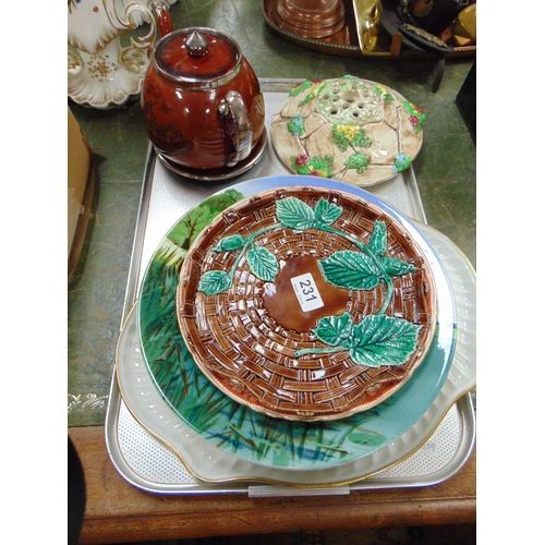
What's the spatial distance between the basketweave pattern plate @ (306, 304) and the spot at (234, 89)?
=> About 9.3 in.
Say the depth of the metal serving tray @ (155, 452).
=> About 23.2 in.
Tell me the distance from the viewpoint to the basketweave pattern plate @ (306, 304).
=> About 21.6 in.
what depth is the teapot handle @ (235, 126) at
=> About 24.7 in.
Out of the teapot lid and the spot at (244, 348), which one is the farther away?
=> The teapot lid.
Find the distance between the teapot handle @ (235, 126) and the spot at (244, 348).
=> About 9.4 in.
